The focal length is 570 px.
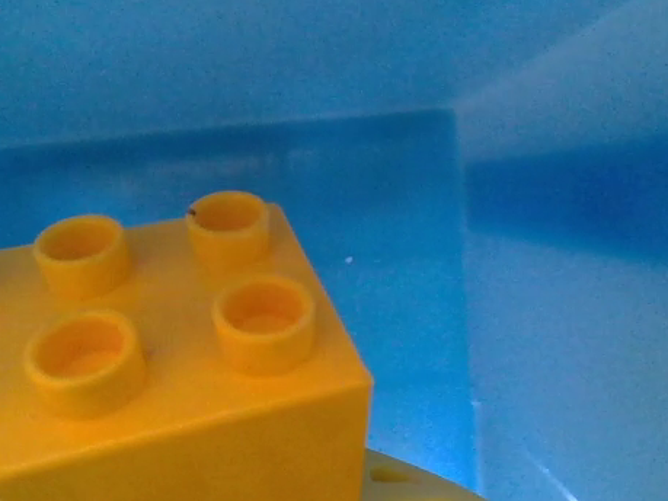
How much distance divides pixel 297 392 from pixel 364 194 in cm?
8.9

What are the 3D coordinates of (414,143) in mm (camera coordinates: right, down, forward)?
(19, -26, 140)

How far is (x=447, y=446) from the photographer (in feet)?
0.49

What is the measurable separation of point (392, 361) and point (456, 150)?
5.5 cm

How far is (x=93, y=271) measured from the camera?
0.211 ft

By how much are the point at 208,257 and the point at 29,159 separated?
3.43 inches

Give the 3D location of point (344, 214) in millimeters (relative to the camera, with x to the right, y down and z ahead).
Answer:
(2, -9, 140)

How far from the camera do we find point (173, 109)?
0.396ft

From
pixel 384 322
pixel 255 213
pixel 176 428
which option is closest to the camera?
pixel 176 428

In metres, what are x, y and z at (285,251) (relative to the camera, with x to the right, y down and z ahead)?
(-0.006, 0.000, 0.072)

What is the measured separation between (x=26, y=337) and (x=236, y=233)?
0.03 metres

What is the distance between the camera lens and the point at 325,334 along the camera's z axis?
61 millimetres

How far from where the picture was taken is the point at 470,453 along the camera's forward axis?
15.0 cm

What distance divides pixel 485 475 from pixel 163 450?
0.12m

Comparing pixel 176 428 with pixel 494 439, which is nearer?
pixel 176 428

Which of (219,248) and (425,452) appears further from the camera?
(425,452)

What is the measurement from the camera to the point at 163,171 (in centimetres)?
13.5

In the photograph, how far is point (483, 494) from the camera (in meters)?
0.15

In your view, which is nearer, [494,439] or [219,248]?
[219,248]

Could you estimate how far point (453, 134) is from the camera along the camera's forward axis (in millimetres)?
141

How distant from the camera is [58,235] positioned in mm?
69

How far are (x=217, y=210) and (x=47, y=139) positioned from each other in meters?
0.08

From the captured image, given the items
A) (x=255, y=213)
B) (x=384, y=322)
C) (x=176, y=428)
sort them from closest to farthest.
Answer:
1. (x=176, y=428)
2. (x=255, y=213)
3. (x=384, y=322)
